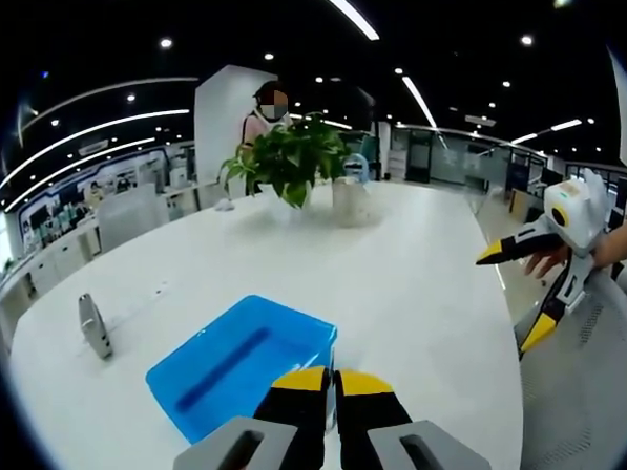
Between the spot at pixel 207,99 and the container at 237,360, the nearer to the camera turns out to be the container at 237,360.
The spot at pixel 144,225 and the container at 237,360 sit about 1.4 m from each other.
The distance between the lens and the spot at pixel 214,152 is 3.2 m.
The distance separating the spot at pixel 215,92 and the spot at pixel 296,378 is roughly 4.1 m.
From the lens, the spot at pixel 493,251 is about 0.2 m away.
